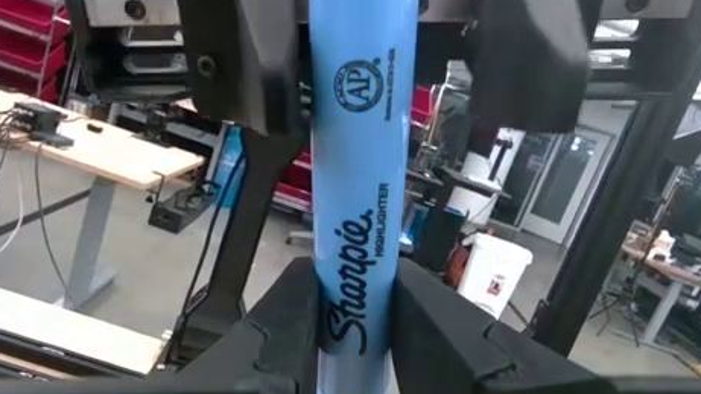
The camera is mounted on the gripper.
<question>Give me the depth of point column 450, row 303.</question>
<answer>8.2 cm</answer>
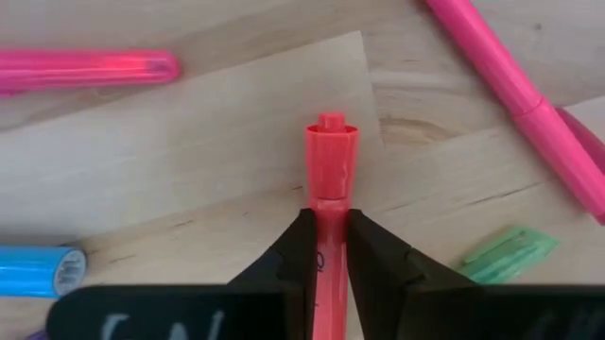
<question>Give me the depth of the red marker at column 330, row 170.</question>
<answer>9.6 cm</answer>
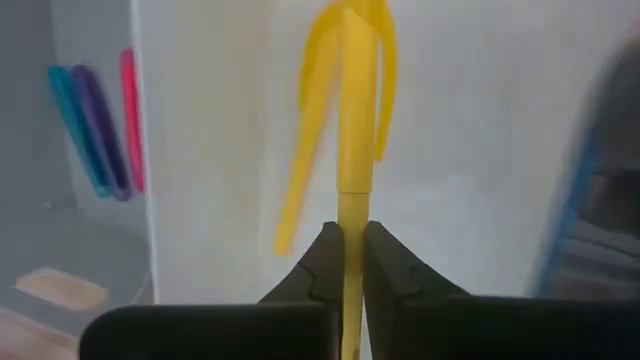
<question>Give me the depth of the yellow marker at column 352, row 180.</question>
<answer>9.9 cm</answer>
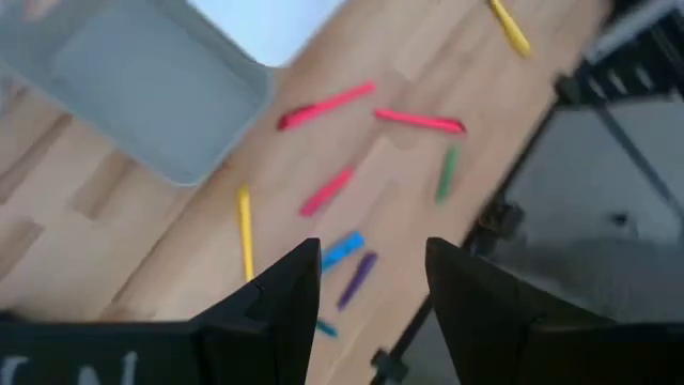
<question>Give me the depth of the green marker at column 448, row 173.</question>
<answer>49.0 cm</answer>
